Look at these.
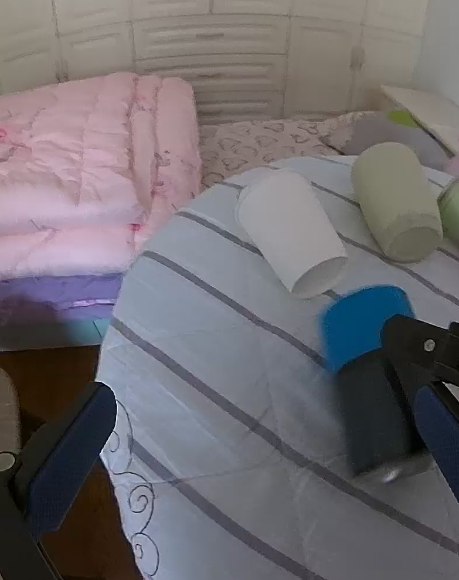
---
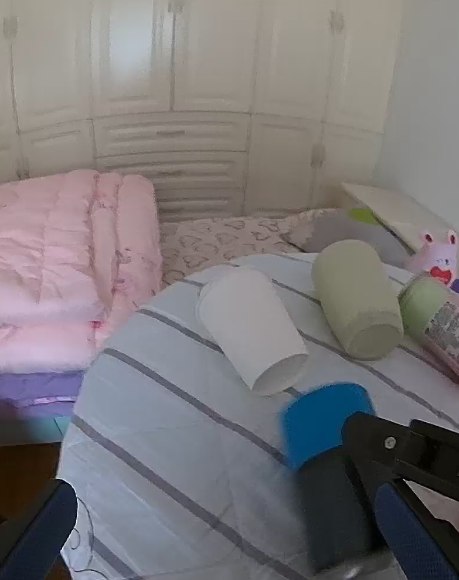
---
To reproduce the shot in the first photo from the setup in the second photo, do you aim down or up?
down
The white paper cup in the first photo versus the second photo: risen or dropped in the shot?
risen
